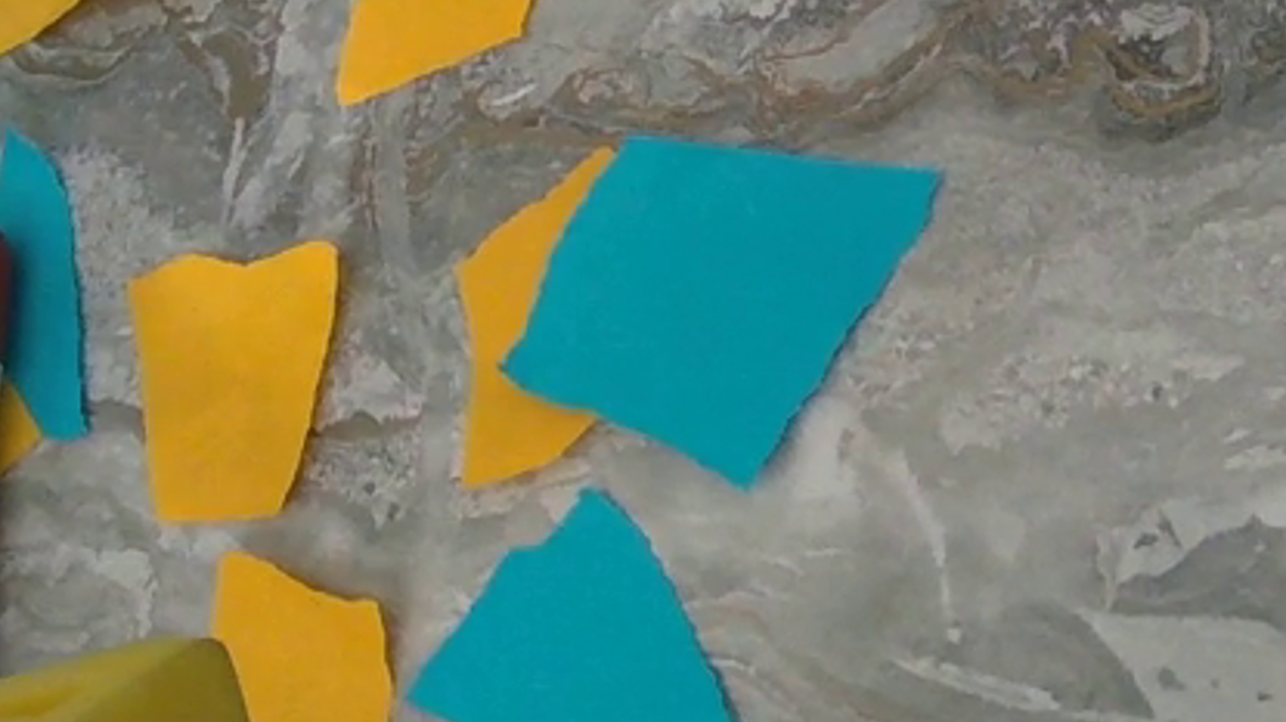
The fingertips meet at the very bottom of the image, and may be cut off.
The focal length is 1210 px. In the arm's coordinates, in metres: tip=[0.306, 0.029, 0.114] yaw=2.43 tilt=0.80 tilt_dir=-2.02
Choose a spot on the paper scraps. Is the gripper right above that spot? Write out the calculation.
Paper scraps: pixel (717, 292)
Where the gripper would land: (1011, 659)
Error right in the image: about -0.046 m
Error up in the image: about 0.061 m
Image right, in the arm's axes = (cos(yaw), sin(yaw)) = (cos(2.43), sin(2.43)) = (-0.757, 0.653)
Image up, in the arm's axes = (-sin(yaw), cos(yaw)) = (-0.653, -0.757)
Move = error right * image right + error up * image up = -0.046 * (-0.757, 0.653) + 0.061 * (-0.653, -0.757) = (-0.005, -0.076) m
New position = tip + move = (0.306, 0.029) + (-0.005, -0.076) = (0.301, -0.047) m
Length of the move = sqrt((-0.005)^2 + (-0.076)^2) = 0.076 m
Lined up (within 0.02 m)? 0.076 >= 0.02, so no
